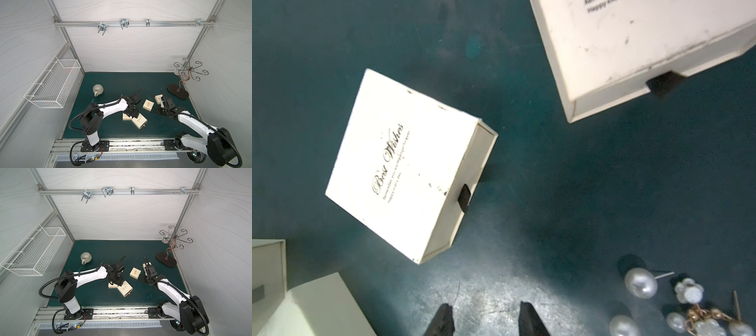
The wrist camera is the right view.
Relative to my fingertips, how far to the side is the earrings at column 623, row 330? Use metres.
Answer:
Lining my fingers up with the earrings at column 623, row 330 takes a sideways move of 0.075 metres to the right.
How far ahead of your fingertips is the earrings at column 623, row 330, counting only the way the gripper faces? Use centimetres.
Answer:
To be level with the earrings at column 623, row 330, the gripper must still advance 1.2 centimetres.
